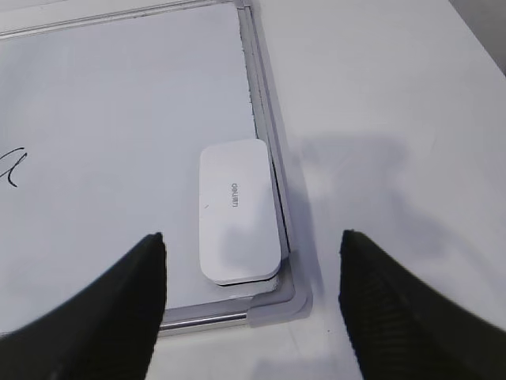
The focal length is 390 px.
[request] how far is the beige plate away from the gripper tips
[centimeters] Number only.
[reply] Beige plate not visible
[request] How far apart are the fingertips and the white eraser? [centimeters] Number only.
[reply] 17.2
